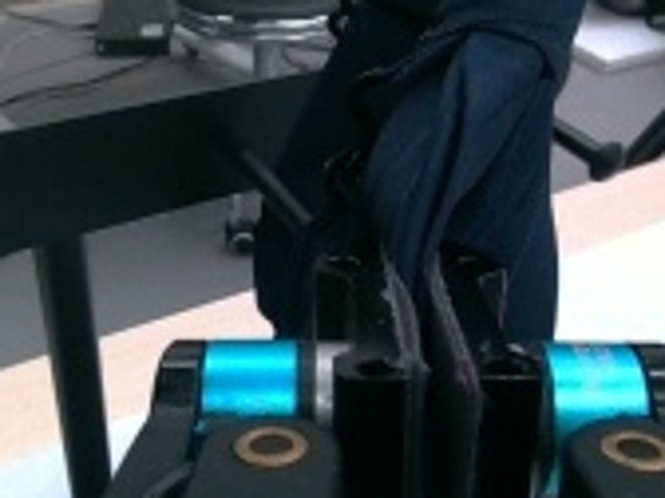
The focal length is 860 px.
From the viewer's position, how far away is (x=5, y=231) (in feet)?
0.52

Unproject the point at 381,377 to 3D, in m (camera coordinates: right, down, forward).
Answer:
(0.005, 0.012, 0.082)

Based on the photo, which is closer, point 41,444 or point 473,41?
point 473,41

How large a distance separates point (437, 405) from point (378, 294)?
0.01m

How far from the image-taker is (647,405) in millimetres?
82

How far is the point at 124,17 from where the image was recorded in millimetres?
2371

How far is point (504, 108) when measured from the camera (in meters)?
0.10

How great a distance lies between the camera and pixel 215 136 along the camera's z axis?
17.3cm

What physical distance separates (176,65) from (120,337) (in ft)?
6.32

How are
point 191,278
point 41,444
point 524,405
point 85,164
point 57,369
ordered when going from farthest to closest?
1. point 191,278
2. point 41,444
3. point 57,369
4. point 85,164
5. point 524,405

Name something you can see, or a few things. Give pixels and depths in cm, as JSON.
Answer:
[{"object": "navy cloth", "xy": [469, 96], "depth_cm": 9.7}]

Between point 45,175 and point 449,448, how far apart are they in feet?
0.34

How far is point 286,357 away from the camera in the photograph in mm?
87

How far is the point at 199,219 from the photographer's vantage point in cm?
165.9

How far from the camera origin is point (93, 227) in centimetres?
16.8

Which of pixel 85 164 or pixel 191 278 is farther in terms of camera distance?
pixel 191 278

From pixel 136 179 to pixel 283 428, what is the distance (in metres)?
0.10

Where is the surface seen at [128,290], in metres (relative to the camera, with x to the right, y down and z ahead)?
(-0.355, 0.073, 1.486)
